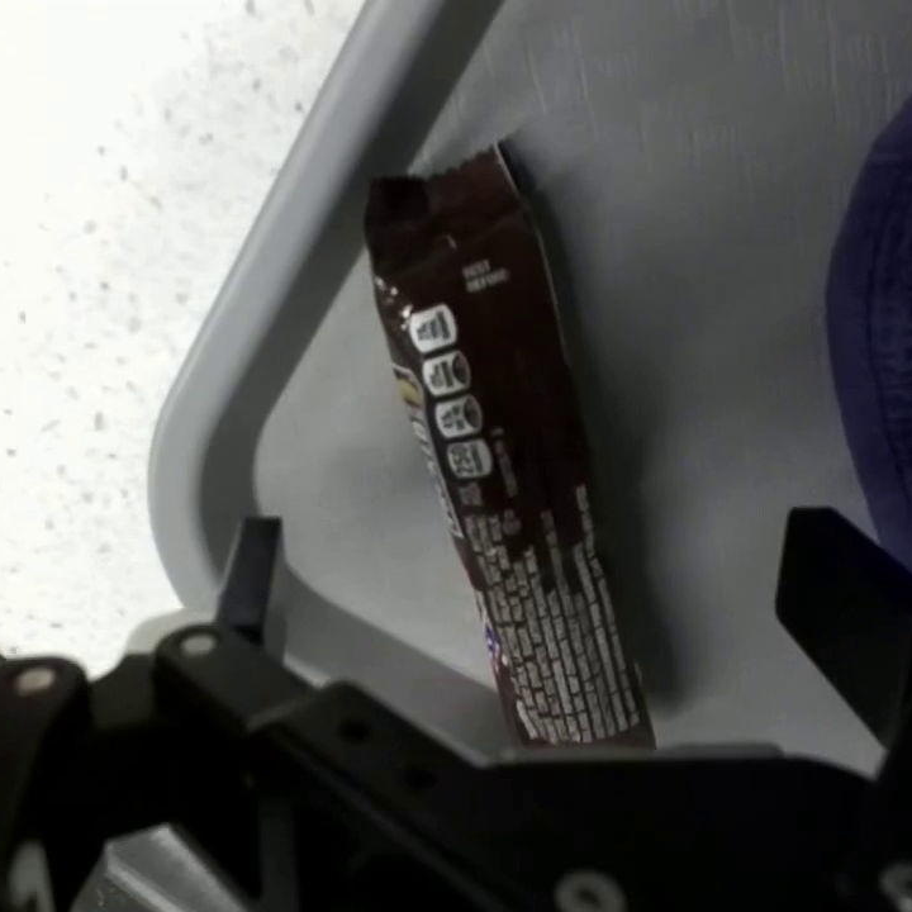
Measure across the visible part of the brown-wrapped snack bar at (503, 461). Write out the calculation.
Actual size ≈ 3.0 cm
Endpoints: (432, 478), (588, 443)
Size in the image = √((588 − 432)² + (478 − 443)²) = 160 px
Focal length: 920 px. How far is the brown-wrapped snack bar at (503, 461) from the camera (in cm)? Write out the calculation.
Distance from the camera = focal length × actual size / size in the image = 920 × 3.0 / 160 = 17.2 cm
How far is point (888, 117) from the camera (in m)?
0.164
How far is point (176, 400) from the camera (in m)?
0.189
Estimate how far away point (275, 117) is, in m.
0.180
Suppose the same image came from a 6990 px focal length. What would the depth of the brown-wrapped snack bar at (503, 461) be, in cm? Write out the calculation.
Distance from the camera = focal length × actual size / size in the image = 6990 × 3.0 / 160 = 131.1 cm
